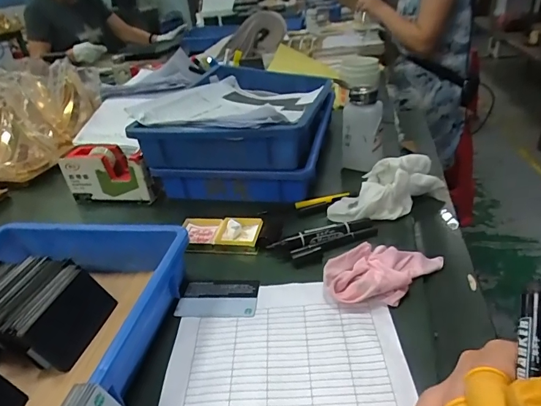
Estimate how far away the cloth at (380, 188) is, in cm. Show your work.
Edge pixels: (327, 217), (440, 178)
Real size ≈ 16.2 cm
Size in pixels = √((440 - 327)² + (217 - 178)²) = 120 px
Focal length ≈ 390 px
Distance from the camera = focal length · real size / size in pixels = 390 · 16.2 / 120 = 52.6 cm
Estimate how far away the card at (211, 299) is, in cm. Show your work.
Edge pixels: (179, 299), (256, 299)
Real size ≈ 8.3 cm
Size in pixels = 256 - 179 = 77 px
Distance from the camera = focal length · real size / size in pixels = 390 · 8.3 / 77 = 42.0 cm
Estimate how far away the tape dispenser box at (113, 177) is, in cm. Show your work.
Edge pixels: (61, 170), (150, 174)
Real size ≈ 14.2 cm
Size in pixels = √((150 - 61)² + (174 - 170)²) = 89 px
Distance from the camera = focal length · real size / size in pixels = 390 · 14.2 / 89 = 62.2 cm
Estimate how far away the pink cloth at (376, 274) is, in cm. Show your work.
Edge pixels: (325, 264), (439, 270)
Real size ≈ 12.3 cm
Size in pixels = √((439 - 325)² + (270 - 264)²) = 114 px
Distance from the camera = focal length · real size / size in pixels = 390 · 12.3 / 114 = 42.1 cm
